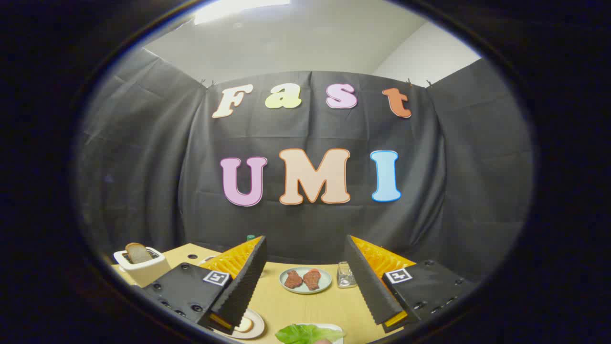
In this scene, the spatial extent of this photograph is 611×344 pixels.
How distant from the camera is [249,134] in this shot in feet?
2.572

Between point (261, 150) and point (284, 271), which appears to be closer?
point (284, 271)

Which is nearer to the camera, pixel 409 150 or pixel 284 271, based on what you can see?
pixel 284 271

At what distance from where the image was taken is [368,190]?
71.1 cm

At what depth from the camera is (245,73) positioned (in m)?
1.354

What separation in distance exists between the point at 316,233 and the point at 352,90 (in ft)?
3.087

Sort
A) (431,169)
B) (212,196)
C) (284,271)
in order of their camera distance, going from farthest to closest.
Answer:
(212,196)
(431,169)
(284,271)

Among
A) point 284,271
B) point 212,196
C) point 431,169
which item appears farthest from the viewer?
point 212,196

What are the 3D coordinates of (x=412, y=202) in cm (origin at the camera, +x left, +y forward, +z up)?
(-52.2, 66.4, -14.1)

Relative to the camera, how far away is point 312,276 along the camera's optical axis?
1.669ft

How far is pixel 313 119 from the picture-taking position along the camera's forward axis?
0.761 meters

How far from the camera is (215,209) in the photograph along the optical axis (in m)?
0.774

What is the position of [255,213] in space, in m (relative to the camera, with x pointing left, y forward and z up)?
(0.277, 0.755, -0.211)

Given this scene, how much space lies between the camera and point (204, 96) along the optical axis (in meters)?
0.858

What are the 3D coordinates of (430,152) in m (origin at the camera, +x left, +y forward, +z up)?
(-0.672, 0.668, 0.162)

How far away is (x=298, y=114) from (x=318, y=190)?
1.520 feet

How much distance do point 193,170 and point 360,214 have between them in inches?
40.18

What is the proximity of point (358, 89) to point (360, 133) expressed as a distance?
1.166 ft

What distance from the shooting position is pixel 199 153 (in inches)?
31.84

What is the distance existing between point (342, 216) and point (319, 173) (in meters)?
0.261

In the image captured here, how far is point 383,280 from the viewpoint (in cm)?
6.3

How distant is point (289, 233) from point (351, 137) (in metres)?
0.625
